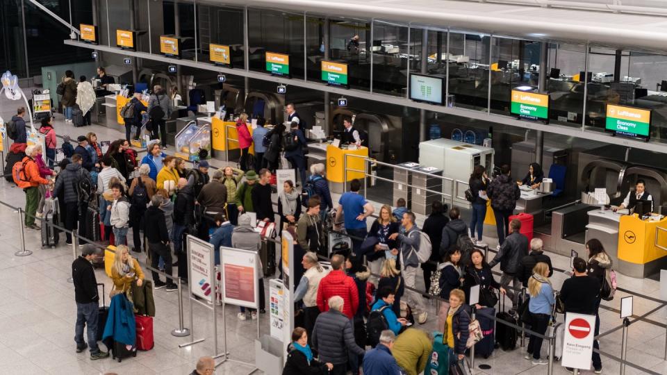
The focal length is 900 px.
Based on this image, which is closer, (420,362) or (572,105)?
(420,362)

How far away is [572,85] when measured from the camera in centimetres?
1805

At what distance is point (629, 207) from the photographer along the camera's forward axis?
1510cm

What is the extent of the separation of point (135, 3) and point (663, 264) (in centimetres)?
1831

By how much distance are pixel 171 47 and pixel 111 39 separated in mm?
4797

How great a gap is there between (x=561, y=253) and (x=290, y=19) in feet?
37.3

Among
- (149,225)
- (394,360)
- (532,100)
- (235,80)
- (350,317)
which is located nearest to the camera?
(394,360)

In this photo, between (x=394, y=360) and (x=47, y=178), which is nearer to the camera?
(x=394, y=360)

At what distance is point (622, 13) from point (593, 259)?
19.5 feet

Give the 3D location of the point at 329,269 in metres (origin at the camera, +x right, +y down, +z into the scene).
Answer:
(-0.05, 1.08, 11.85)

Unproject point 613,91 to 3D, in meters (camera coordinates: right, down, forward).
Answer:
(5.50, -1.89, 17.58)

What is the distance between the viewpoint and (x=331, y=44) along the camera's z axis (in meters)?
23.2

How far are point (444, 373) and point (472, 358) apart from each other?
40.8 inches

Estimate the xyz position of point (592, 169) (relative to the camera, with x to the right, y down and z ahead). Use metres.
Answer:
(5.04, -0.36, 17.42)

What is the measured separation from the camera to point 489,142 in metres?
19.6

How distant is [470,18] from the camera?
16.3 m

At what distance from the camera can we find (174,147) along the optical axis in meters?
23.8

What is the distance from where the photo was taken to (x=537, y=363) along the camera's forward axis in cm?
1168

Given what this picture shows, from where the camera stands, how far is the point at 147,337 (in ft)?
39.7

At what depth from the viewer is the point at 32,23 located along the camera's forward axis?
33.6m

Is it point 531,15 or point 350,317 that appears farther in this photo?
point 531,15

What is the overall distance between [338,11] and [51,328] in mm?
9223

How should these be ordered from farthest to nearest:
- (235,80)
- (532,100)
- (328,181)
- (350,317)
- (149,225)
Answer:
(235,80) → (328,181) → (532,100) → (149,225) → (350,317)
